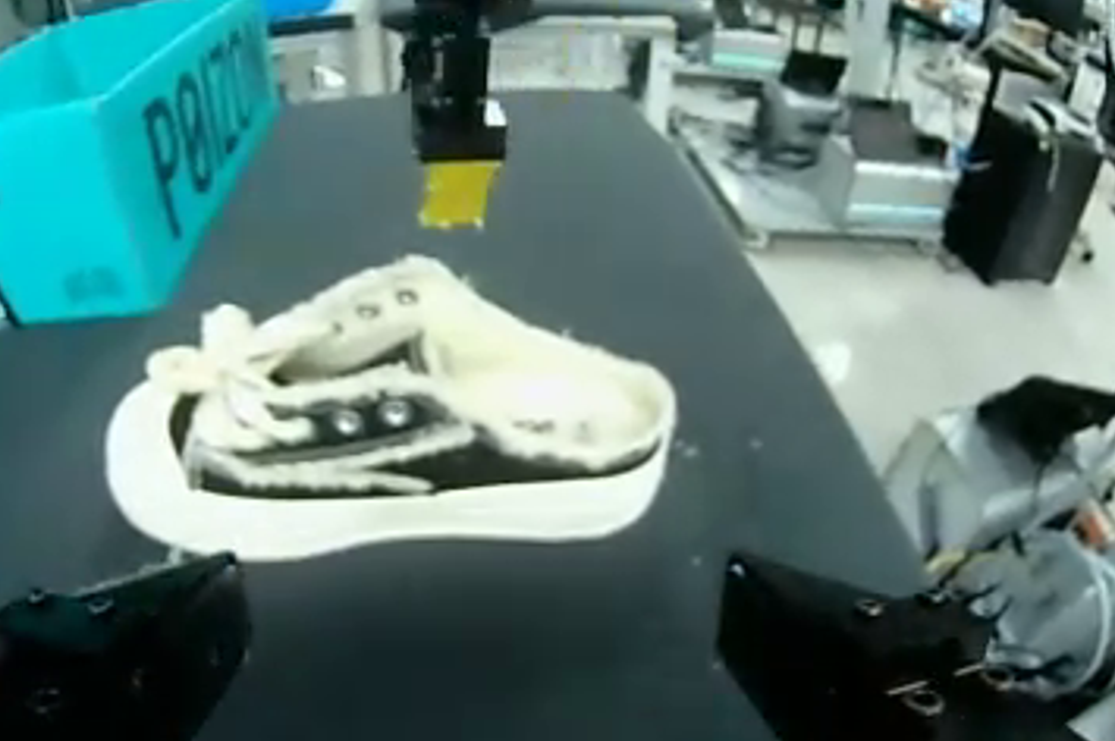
straight-line distance the shoe at 394,409 to the shoebox at 54,189 ... 28.9 cm
gripper opening for the shoe ... 11.8 cm
estimated depth of the shoebox at 54,189 ... 35.0 cm
the shoe depth estimate ... 23.2 cm
